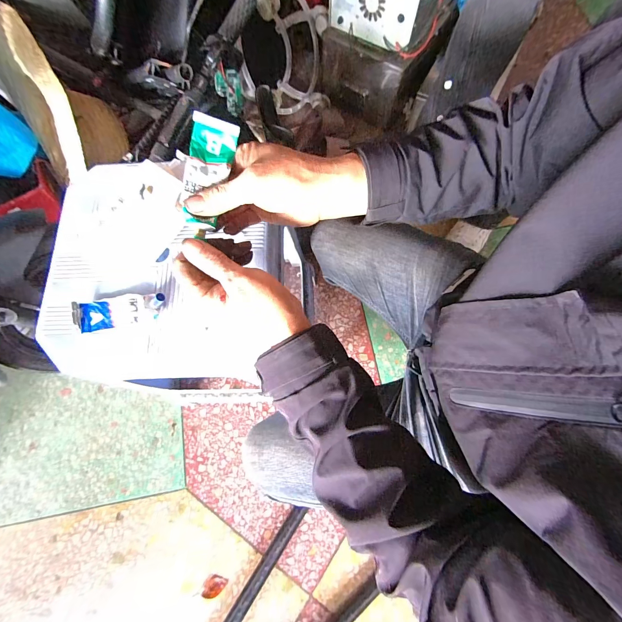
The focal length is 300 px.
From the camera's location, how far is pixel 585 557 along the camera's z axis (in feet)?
0.482

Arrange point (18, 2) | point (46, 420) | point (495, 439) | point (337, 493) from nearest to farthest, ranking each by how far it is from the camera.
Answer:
1. point (495, 439)
2. point (337, 493)
3. point (46, 420)
4. point (18, 2)

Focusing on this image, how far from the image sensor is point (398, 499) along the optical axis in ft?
0.773

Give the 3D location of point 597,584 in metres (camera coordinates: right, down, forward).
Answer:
(0.131, 0.125, 0.140)

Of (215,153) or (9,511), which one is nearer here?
(215,153)

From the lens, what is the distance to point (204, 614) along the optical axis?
63.6cm

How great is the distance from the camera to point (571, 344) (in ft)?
0.659

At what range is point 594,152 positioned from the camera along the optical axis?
0.188 meters

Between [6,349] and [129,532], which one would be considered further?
[129,532]

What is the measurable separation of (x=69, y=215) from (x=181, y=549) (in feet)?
2.367

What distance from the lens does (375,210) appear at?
0.296m

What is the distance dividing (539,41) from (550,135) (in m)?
1.301

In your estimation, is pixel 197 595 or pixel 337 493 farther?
pixel 197 595

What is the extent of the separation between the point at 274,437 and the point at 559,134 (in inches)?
19.63

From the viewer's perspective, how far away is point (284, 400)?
264 mm

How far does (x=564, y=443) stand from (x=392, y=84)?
0.978 meters

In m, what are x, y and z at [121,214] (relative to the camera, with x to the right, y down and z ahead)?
(-0.225, -0.116, 0.352)

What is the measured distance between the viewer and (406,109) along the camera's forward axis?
0.951 m

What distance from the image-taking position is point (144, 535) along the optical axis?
2.213ft

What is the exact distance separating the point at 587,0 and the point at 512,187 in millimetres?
1777

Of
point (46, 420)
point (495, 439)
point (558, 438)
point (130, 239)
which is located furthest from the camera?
point (46, 420)

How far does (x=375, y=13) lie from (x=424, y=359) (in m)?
0.854

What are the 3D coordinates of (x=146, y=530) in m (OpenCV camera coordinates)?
(-0.378, 0.501, 0.677)
